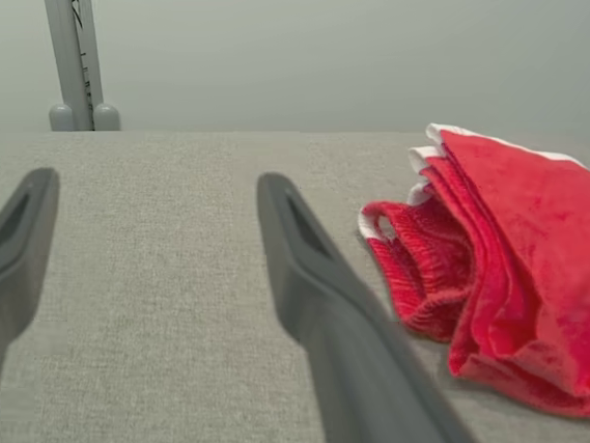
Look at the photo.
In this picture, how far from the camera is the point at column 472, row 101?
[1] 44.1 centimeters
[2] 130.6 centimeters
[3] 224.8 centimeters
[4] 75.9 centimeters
4
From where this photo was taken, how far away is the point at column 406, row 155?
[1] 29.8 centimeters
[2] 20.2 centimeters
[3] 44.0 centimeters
3
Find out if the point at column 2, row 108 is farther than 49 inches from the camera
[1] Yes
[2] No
2
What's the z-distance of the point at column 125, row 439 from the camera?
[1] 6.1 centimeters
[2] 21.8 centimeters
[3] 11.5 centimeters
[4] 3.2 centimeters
2
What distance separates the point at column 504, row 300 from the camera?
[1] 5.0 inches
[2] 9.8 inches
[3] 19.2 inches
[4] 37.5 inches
2
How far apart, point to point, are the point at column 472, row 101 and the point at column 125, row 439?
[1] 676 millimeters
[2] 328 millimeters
1
